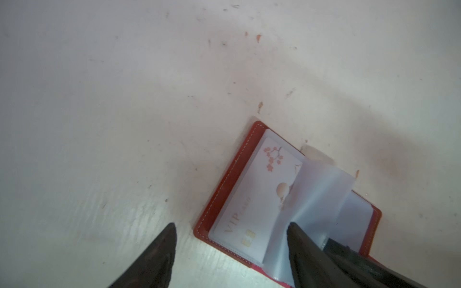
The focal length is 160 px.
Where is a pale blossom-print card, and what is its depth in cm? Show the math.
Position in the image: (242, 230)
Endpoints: (234, 250), (287, 152)
Size in the image = √((287 - 234)² + (250 - 152)²) = 111 px
Real size ≈ 9.4 cm
Depth = focal length · real size / size in the image = 160 · 9.4 / 111 = 13.5 cm
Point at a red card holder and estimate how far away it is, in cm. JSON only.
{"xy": [229, 179], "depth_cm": 14.0}
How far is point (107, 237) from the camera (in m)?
0.12
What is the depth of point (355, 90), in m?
0.17
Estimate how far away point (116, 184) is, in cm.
12.3
